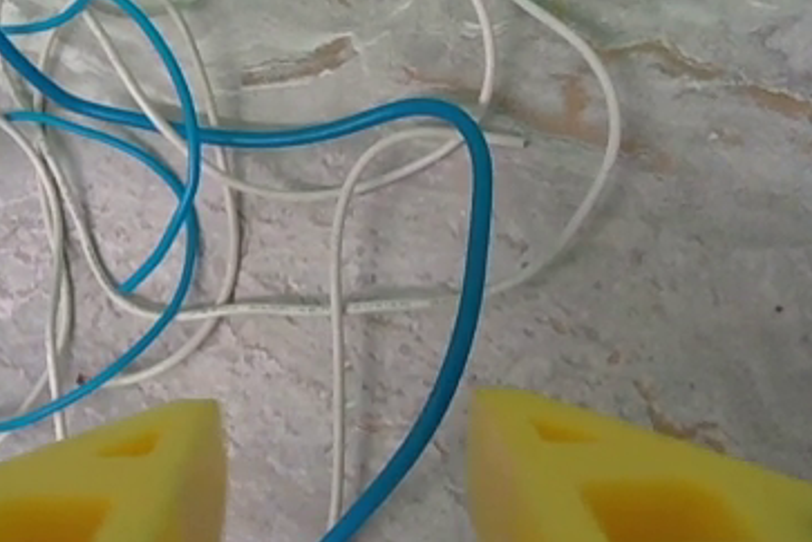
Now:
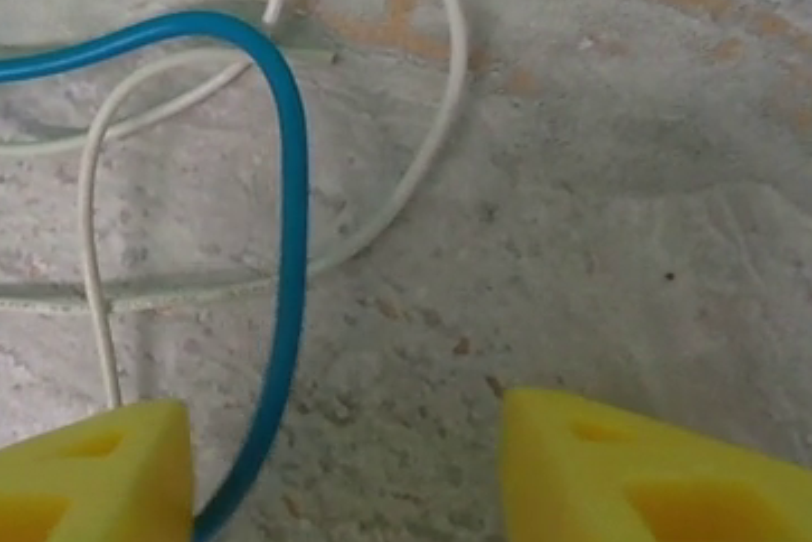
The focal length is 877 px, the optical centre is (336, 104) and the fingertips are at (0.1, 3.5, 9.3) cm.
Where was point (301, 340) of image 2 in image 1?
[479, 346]
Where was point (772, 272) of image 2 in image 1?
out of view
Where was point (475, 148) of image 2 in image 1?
[628, 209]
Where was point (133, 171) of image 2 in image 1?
[368, 218]
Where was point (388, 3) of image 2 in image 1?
[565, 104]
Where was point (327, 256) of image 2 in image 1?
[504, 281]
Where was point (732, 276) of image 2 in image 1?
out of view
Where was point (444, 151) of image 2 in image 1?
[603, 210]
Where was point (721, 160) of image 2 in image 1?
out of view
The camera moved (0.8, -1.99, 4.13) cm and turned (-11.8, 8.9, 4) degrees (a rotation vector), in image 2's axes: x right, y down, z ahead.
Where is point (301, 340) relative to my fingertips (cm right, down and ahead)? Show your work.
Match in image 1: (479, 346)
Lens distortion: small
With the camera's turn undone = (479, 346) rotated by (11.8, -8.9, -4) degrees = (348, 152)
Shift in y = 152 - 340 = -188 px
Pixels from centre = 152 - 104 = 48 px
Depth = (focal length · move down - pixels from centre · move ahead) / shift = (877 · (-1.99) - 48 · 4.13) / (-188) = (-1745.23 - 198.24) / (-188) = -1943.47 / (-188) = 10.3 cm
Right of the camera = (x - centre x) · depth / focal length = (301 - 336) · 10.3 / 877 = -0.4 cm
Down from the camera = (y - centre y) · depth / focal length = (340 - 104) · 10.3 / 877 = 2.8 cm
Offset = (right, down, depth) - fingertips = (-0.4, 2.8, 10.3) - (0.1, 3.5, 9.3) = (-0.5, -0.7, 1.0) cm
Would the fingertips close on that exact spot? maybe
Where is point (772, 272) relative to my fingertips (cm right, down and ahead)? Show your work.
Match in image 1: out of view, so can't triangulate
Depth ≈ 9.1 cm
Right of the camera = (x - centre x) · depth / focal length = (772 - 336) · 9.1 / 877 = 4.5 cm
Down from the camera = (y - centre y) · depth / focal length = (272 - 104) · 9.1 / 877 = 1.7 cm
Offset = (right, down, depth) - fingertips = (4.5, 1.7, 9.1) - (0.1, 3.5, 9.3) = (4.4, -1.8, -0.2) cm
Would the fingertips close on that exact spot? maybe
